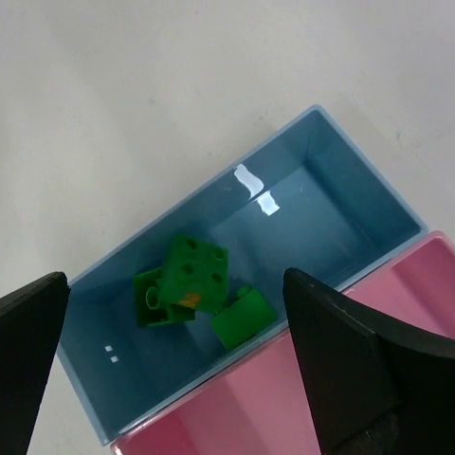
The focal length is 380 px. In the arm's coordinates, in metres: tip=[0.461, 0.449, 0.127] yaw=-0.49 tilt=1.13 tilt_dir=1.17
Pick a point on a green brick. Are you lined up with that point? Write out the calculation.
Green brick: at (249, 315)
Going straight down, the gripper lands at: (196, 288)
Error right in the picture: about 0.025 m
Error up in the picture: about -0.014 m
Picture right, in the arm's axes = (cos(yaw), sin(yaw)) = (cos(-0.49), sin(-0.49)) = (0.882, -0.471)
Picture up, in the arm's axes = (-sin(yaw), cos(yaw)) = (0.471, 0.882)
Move = error right * picture right + error up * picture up = 0.025 * (0.882, -0.471) + (-0.014) * (0.471, 0.882) = (0.015, -0.024) m
Target = tip + move = (0.461, 0.449) + (0.015, -0.024) = (0.476, 0.425) m
Distance to move = sqrt(0.015^2 + (-0.024)^2) = 0.028 m
Lined up (within 0.02 m)? 0.028 >= 0.02, so no
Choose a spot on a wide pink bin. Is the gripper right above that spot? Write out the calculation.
Wide pink bin: at (249, 411)
Going straight down, the gripper lands at: (196, 288)
Error right in the picture: about 0.021 m
Error up in the picture: about -0.069 m
Picture right, in the arm's axes = (cos(yaw), sin(yaw)) = (cos(-0.49), sin(-0.49)) = (0.882, -0.471)
Picture up, in the arm's axes = (-sin(yaw), cos(yaw)) = (0.471, 0.882)
Move = error right * picture right + error up * picture up = 0.021 * (0.882, -0.471) + (-0.069) * (0.471, 0.882) = (-0.014, -0.071) m
Target = tip + move = (0.461, 0.449) + (-0.014, -0.071) = (0.447, 0.378) m
Distance to move = sqrt((-0.014)^2 + (-0.071)^2) = 0.072 m
Lined up (within 0.02 m)? 0.072 >= 0.02, so no
